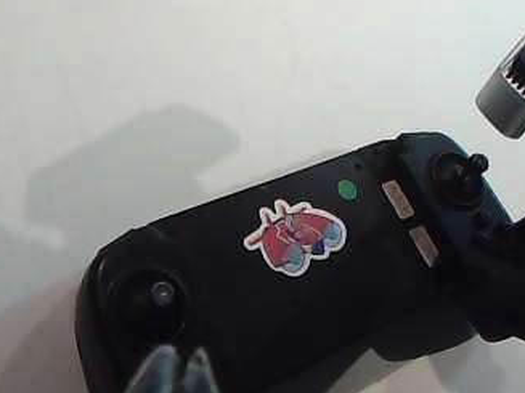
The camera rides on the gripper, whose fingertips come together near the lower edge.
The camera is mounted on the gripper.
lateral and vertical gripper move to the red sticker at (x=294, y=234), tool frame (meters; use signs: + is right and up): 0.028, -0.139
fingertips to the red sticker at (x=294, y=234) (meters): 0.241
